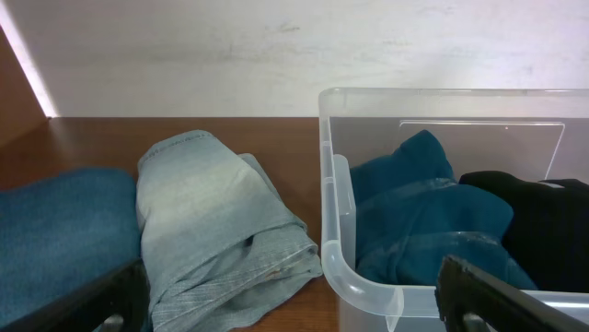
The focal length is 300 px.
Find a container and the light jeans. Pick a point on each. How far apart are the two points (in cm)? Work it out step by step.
Container: at (513, 132), depth ≈ 35.7 cm
Light jeans: at (230, 249), depth ≈ 26.0 cm
Difference across the image ≈ 33.9 cm
Depth difference = 35.7 − 26.0 = 9.7 cm
Straight-line distance = √(difference across the image² + depth difference²) = √(33.9² + 9.7²) = 35.3 cm
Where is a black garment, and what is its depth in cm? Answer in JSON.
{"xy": [545, 243], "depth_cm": 23.7}
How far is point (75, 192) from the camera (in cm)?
30.8
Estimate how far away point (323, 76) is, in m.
0.580
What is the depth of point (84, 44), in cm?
56.4
